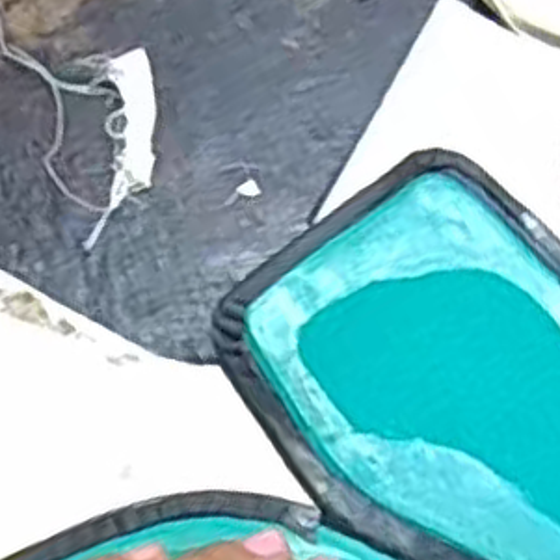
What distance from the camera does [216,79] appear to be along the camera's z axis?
364 mm

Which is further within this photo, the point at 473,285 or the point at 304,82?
the point at 304,82

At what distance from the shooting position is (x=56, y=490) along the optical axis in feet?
0.976

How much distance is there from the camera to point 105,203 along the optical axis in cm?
34.5

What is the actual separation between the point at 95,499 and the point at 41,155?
10.9cm

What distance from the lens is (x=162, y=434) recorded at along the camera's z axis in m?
0.303

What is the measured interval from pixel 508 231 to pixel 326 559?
0.099 m

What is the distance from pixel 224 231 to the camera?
0.347 m

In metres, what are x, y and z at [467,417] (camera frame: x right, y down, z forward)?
(0.047, 0.034, 0.305)

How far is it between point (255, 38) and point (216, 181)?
0.168 ft

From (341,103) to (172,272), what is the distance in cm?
7.4

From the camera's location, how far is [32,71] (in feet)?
1.184

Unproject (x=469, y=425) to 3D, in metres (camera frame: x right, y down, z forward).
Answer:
(0.047, 0.036, 0.304)

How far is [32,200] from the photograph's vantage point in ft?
1.138

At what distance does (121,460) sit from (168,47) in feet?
0.440

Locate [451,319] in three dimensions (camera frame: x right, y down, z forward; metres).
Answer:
(0.044, 0.010, 0.313)

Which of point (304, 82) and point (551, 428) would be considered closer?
point (551, 428)

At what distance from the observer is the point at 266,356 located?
30.5cm

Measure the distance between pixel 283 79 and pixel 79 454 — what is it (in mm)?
133

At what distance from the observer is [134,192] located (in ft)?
1.139
